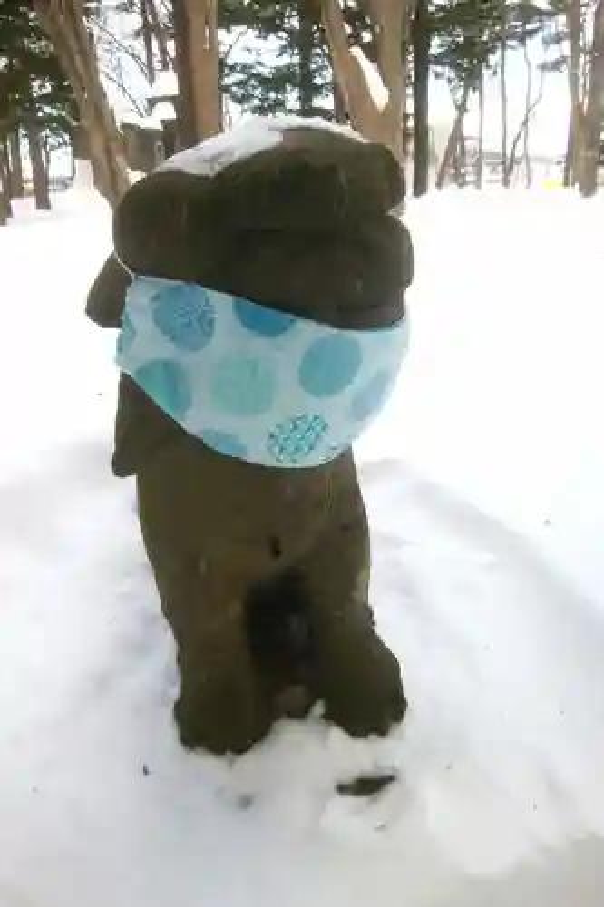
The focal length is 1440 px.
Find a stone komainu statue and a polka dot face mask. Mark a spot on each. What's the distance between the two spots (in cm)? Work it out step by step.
Stone komainu statue: at (262, 412), depth ≈ 166.7 cm
Polka dot face mask: at (254, 374), depth ≈ 164.6 cm
Offset in the image plane ≈ 4.4 cm
Depth offset = 166.7 − 164.6 = 2.1 cm
Total distance = √(offset in the image plane² + depth offset²) = √(4.4² + 2.1²) = 4.9 cm
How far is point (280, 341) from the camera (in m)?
1.634
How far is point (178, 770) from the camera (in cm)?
190.9
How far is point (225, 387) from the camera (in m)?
1.655
